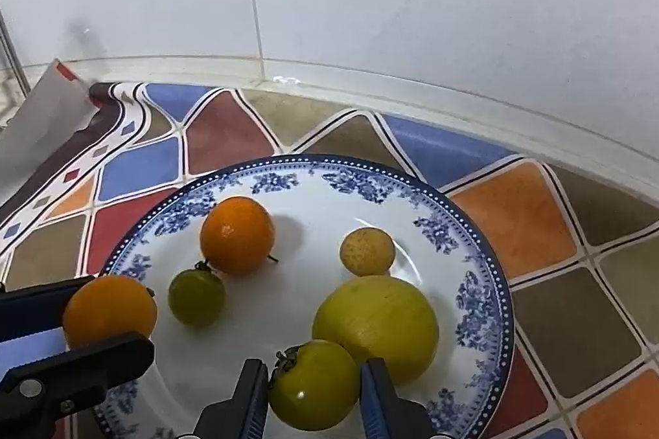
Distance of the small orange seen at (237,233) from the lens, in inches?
Estimated at 7.6 inches.
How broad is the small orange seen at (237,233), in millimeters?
37 millimeters or so.
